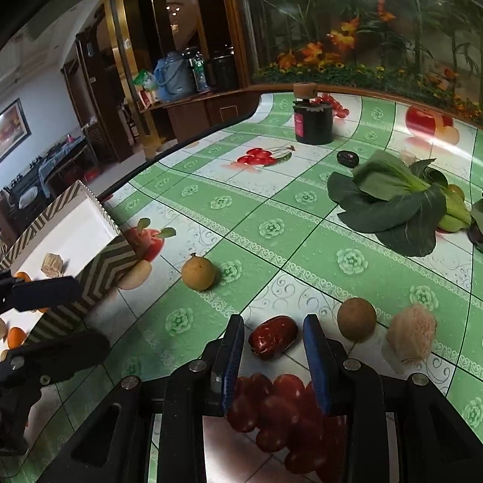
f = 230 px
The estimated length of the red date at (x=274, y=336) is 26mm.
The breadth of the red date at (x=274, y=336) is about 18mm.
